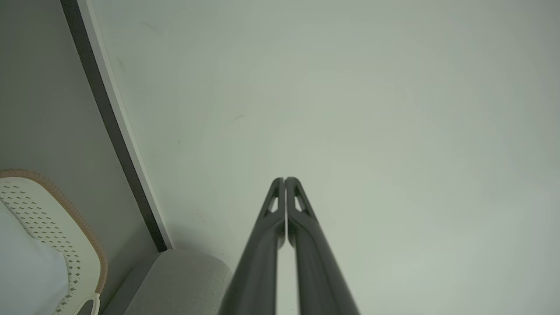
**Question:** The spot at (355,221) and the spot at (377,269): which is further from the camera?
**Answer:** The spot at (377,269)

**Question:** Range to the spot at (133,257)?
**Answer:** 70.6 cm

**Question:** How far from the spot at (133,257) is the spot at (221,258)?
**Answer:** 31.0 cm

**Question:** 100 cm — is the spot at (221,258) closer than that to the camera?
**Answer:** Yes

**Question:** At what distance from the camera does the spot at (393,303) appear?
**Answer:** 98.3 cm

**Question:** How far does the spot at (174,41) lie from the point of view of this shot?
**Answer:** 48.0 cm

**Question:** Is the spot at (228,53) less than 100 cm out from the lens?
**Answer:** Yes

